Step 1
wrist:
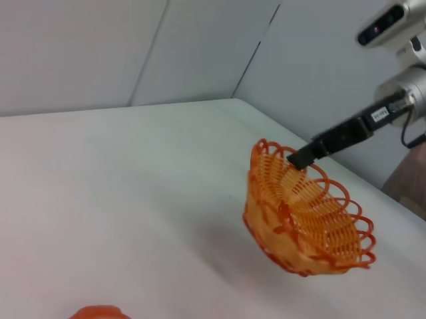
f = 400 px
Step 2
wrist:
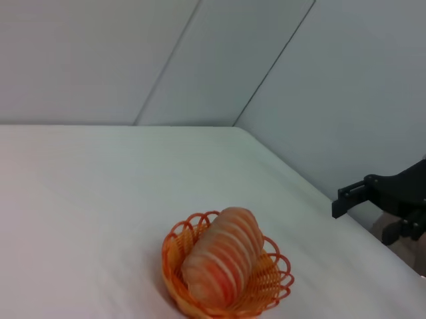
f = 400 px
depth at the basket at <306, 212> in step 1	16.9 inches
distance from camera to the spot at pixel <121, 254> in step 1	14.5 inches
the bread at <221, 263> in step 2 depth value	15.5 inches
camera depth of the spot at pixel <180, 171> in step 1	21.4 inches
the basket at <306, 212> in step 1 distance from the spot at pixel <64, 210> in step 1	9.6 inches
